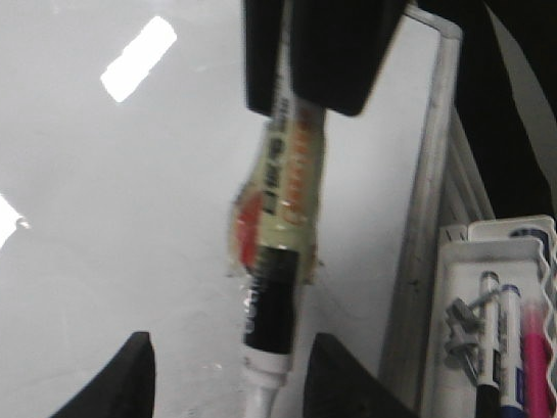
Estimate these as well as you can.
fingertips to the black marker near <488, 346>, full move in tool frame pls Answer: 20.5 cm to the right, 15.7 cm down and 24.0 cm forward.
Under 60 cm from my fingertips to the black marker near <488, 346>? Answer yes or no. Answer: Yes.
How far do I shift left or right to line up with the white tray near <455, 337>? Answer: 18.5 cm to the right.
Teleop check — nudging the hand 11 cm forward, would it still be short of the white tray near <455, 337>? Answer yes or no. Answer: Yes.
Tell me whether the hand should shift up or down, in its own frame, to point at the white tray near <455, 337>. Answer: Down.
